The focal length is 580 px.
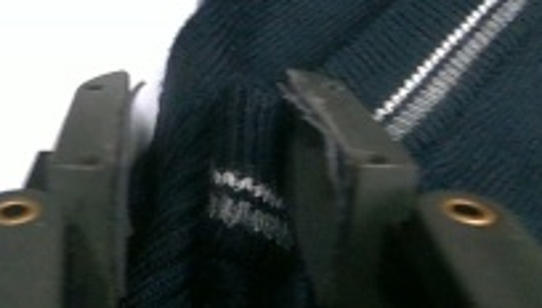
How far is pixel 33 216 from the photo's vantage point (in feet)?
0.211

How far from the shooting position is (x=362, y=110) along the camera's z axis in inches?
3.52

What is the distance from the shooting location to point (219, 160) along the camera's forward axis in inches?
3.58

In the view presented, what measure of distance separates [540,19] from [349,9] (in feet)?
0.170

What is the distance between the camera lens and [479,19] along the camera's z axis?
0.421 ft

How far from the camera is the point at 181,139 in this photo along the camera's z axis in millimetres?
94

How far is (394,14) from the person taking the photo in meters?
0.120

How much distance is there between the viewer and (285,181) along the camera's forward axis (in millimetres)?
95

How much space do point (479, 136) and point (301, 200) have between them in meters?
0.041

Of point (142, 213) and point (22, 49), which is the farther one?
point (22, 49)

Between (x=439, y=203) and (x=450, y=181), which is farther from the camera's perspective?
(x=450, y=181)

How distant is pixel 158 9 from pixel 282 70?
0.040m

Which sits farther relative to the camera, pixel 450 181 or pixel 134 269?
pixel 450 181

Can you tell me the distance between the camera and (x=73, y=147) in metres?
0.074

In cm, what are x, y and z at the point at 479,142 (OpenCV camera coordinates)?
(3.6, -0.2, 11.1)

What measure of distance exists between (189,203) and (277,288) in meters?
0.018

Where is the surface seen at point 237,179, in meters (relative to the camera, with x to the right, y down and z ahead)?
(-0.005, 0.004, 0.090)

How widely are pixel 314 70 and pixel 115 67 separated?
0.044m

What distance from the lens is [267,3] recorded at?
4.53 inches

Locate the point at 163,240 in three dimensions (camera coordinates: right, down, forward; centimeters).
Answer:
(-1.6, 1.3, 8.6)

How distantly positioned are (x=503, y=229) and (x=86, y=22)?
3.58 inches
